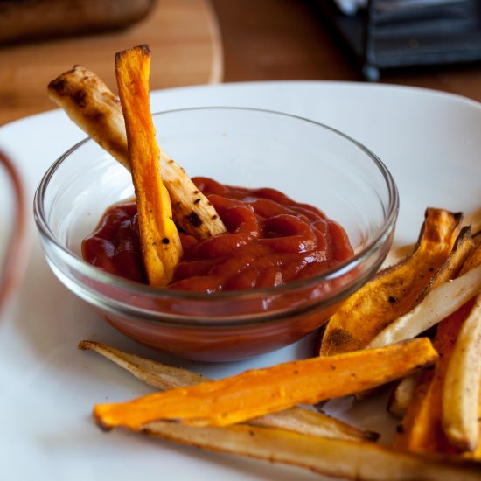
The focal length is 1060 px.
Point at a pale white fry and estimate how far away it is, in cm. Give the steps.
Position in the image: (189, 377)
Edge pixels: (79, 345), (372, 440)
Size in pixels = √((372 − 79)² + (440 − 345)²) = 308 px
Actual size ≈ 7.4 cm
Depth = focal length × actual size ÷ size in pixels = 1060 × 7.4 ÷ 308 = 25.5 cm
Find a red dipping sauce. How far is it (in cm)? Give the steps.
Position in the image: (237, 251)
Edge pixels: (82, 248), (347, 238)
Size in pixels = √((347 − 82)² + (248 − 238)²) = 265 px
Actual size ≈ 7.0 cm
Depth = focal length × actual size ÷ size in pixels = 1060 × 7.0 ÷ 265 = 28.0 cm
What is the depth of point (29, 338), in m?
0.287
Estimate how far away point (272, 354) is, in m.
0.283
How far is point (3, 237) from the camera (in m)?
0.323
